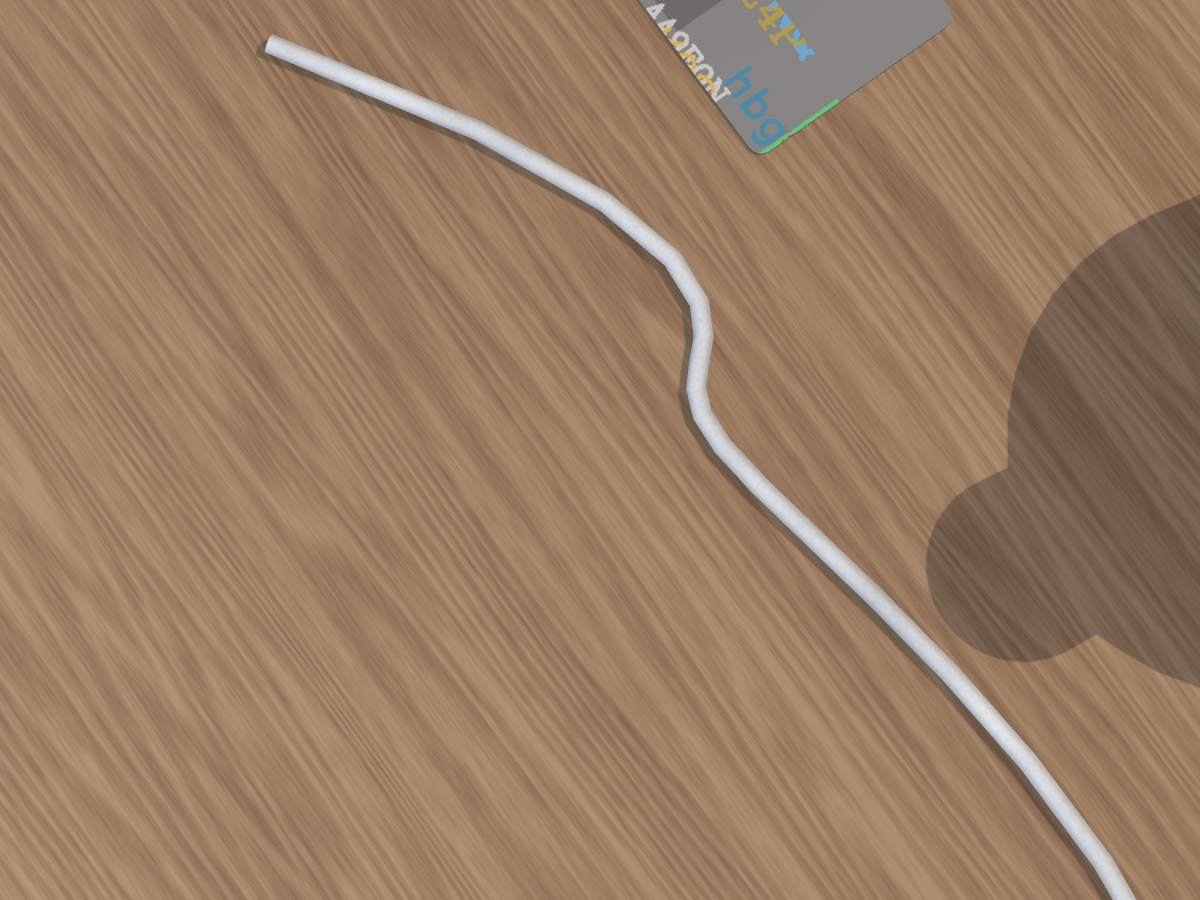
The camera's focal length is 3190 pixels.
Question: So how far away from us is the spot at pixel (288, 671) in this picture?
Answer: 67.4 cm

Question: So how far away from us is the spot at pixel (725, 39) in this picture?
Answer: 69.6 cm

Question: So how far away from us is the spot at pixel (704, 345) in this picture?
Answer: 68.1 cm

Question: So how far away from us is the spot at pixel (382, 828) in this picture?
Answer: 66.9 cm

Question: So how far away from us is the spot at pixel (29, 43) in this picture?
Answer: 69.6 cm

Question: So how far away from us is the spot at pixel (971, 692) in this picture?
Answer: 67.0 cm

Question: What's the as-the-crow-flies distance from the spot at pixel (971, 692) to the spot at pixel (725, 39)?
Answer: 15.2 cm

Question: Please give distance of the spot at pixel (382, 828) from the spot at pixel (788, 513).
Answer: 10.8 cm

